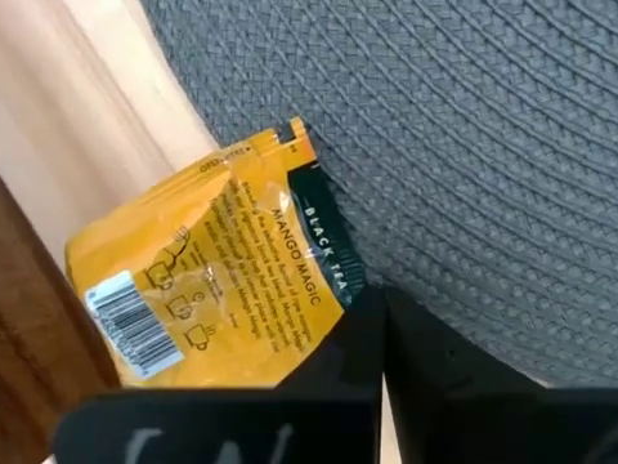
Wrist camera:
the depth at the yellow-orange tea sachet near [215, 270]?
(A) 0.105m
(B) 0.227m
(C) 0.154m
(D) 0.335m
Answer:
A
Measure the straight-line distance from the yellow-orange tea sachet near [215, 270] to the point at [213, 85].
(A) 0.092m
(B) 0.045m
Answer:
B
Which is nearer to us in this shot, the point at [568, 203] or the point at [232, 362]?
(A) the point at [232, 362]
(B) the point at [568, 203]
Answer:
B
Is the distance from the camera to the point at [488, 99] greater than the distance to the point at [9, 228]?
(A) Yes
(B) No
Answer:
B
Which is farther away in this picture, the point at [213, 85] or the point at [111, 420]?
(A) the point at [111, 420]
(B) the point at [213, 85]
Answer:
B
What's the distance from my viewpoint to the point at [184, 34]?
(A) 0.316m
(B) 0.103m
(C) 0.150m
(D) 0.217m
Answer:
B
